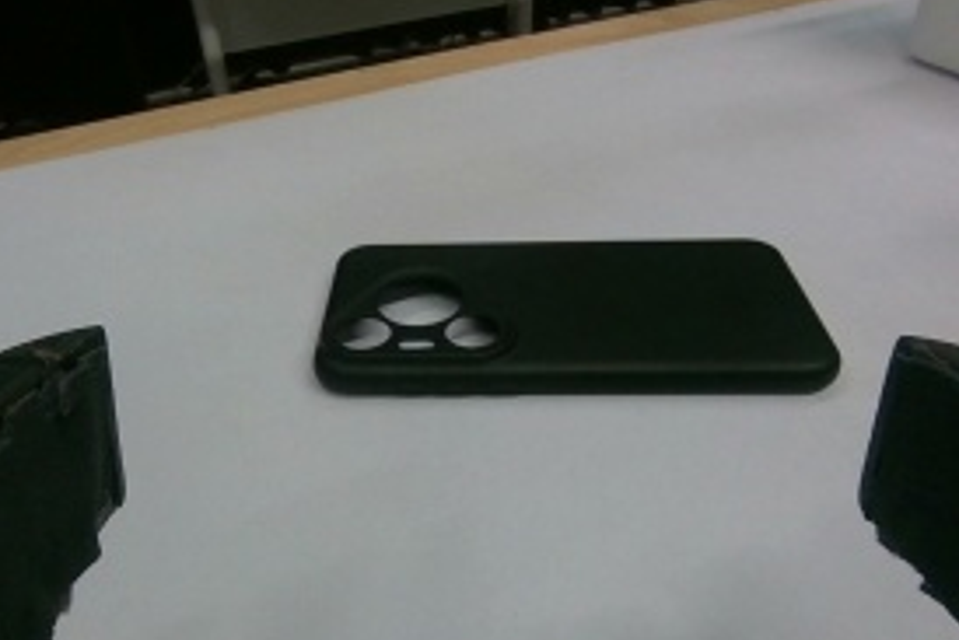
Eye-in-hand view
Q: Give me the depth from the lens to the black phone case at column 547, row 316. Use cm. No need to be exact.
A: 25 centimeters
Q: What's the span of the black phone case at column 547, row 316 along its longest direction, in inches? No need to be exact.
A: 6 inches
